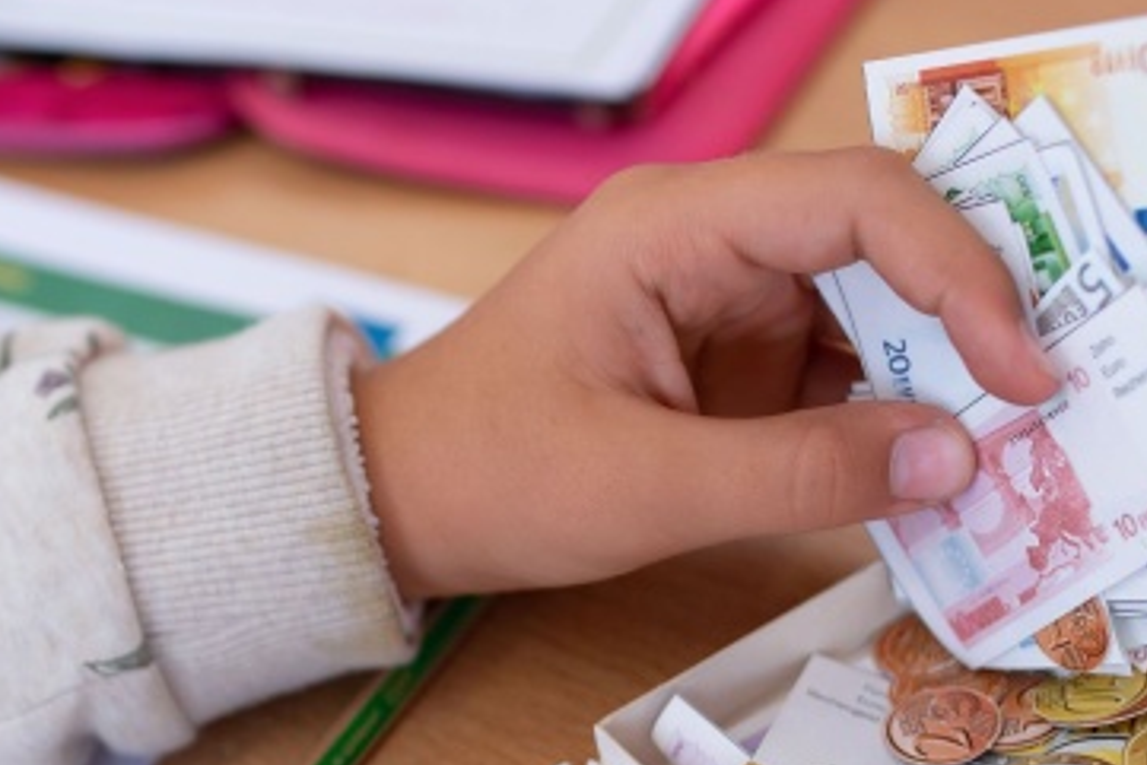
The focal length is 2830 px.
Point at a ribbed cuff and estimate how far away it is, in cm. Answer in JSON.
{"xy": [246, 512], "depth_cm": 44.9}
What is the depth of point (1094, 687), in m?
0.410
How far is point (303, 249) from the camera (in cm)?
57.3
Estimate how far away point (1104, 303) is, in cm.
38.6
